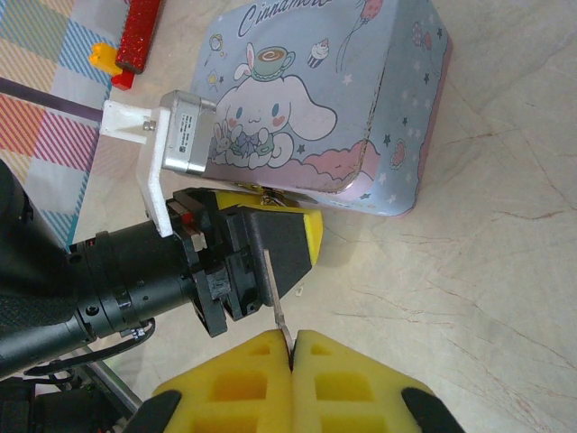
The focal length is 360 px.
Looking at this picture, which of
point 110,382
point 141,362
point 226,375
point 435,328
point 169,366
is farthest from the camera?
point 110,382

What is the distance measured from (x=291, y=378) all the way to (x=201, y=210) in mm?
143

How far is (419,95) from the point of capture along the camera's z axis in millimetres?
197

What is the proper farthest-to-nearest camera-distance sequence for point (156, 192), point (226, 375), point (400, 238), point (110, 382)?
point (110, 382) → point (400, 238) → point (156, 192) → point (226, 375)

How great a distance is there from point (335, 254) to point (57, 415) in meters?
0.361

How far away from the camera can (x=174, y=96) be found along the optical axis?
0.581 ft

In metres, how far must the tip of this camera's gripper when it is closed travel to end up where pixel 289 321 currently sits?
0.178

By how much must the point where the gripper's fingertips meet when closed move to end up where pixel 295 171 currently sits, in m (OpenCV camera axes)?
(0.004, -0.060, 0.097)

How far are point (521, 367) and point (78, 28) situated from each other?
2.664ft

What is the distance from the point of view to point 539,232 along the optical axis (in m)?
0.174

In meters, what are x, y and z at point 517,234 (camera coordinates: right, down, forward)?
(0.120, 0.009, 0.180)

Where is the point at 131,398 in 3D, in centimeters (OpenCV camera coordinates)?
(-17.1, 20.2, 39.3)

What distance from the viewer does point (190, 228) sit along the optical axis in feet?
0.630

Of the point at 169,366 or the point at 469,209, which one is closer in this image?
the point at 469,209

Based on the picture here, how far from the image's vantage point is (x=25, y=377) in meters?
0.389

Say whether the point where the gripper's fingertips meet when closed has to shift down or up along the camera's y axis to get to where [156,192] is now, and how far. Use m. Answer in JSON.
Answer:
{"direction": "up", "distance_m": 0.048}

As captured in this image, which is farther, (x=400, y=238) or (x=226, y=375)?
(x=400, y=238)

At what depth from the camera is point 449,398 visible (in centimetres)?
18.6

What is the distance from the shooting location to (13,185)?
129mm

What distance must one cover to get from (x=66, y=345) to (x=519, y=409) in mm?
221

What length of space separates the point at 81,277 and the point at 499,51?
0.260 metres

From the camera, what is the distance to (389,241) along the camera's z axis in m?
0.226

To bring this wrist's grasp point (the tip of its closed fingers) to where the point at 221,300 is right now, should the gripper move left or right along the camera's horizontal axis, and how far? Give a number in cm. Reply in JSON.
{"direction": "left", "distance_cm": 3.6}

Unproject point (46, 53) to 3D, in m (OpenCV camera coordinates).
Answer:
(-0.420, -0.290, 0.619)

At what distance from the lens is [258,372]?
71mm

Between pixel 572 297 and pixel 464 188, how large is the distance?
0.073 meters

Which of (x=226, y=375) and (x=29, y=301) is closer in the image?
(x=226, y=375)
